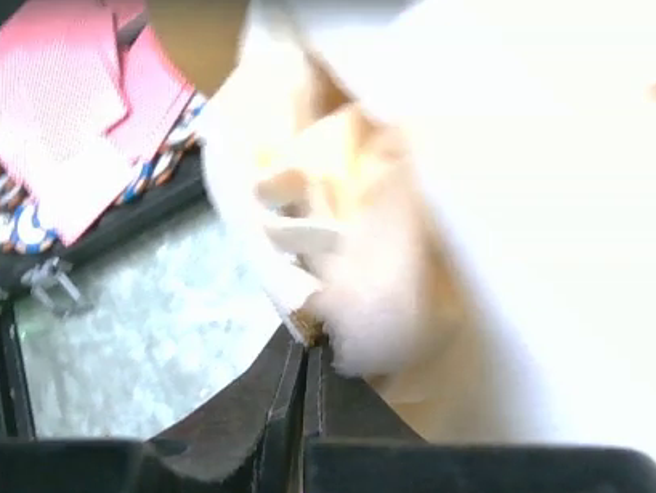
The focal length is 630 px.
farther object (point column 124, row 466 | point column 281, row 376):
Point column 281, row 376.
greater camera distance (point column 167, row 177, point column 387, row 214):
Point column 167, row 177.
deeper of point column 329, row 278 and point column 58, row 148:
Point column 58, row 148.
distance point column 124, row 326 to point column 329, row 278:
29.1 centimetres.
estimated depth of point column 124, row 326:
38.4 centimetres.
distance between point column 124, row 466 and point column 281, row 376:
7.1 centimetres.
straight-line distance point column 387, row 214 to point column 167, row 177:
27.6 centimetres.
